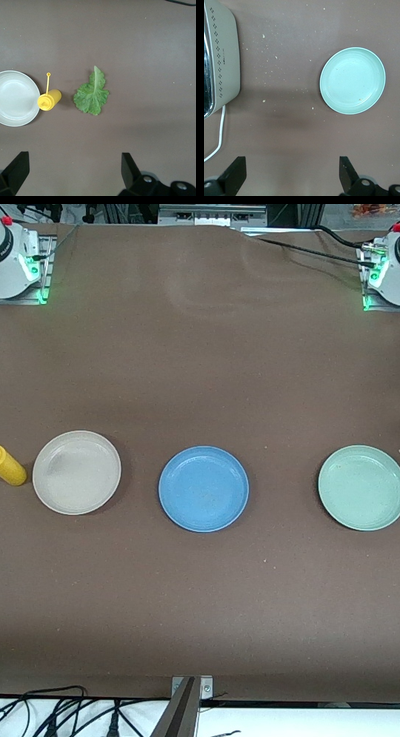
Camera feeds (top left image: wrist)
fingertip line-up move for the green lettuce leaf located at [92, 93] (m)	0.033 right, 0.033 up
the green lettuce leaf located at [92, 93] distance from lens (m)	0.551
